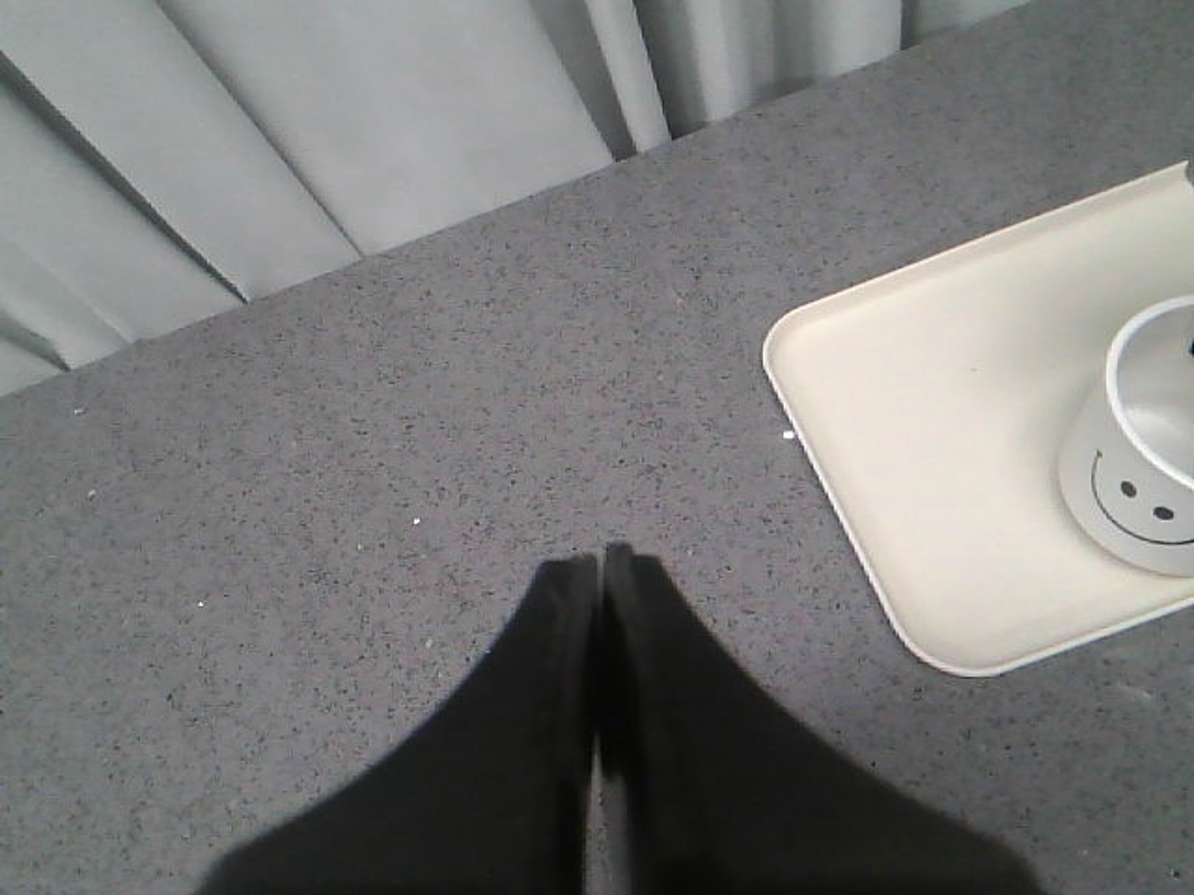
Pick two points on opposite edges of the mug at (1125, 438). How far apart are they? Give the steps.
Real size: about 10.4 cm
Opposite edges: (1125, 323), (1125, 560)
Apparent size = 560 - 323 = 237 px
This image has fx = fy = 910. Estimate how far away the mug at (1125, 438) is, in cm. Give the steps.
Depth = focal length * real size / apparent size = 910 * 10.4 / 237 = 39.9 cm
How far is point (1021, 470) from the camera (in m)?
0.447
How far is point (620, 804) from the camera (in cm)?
8.7
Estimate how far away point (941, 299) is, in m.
0.513
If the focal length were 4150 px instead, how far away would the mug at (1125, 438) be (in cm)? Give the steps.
Depth = focal length * real size / apparent size = 4150 * 10.4 / 237 = 182.1 cm
